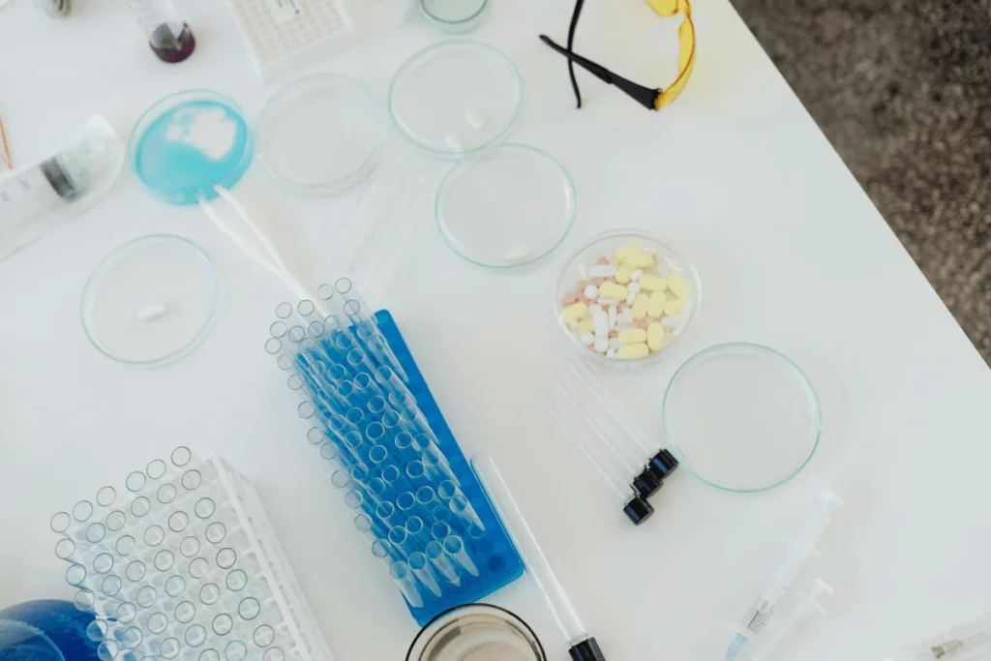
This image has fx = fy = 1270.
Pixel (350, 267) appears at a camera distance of 888 mm.
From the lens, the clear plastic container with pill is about 862 mm away.
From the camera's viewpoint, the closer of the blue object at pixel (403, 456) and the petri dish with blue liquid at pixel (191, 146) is the blue object.
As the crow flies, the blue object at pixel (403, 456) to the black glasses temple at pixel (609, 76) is 306 mm.
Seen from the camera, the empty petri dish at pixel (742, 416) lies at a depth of 831 mm.
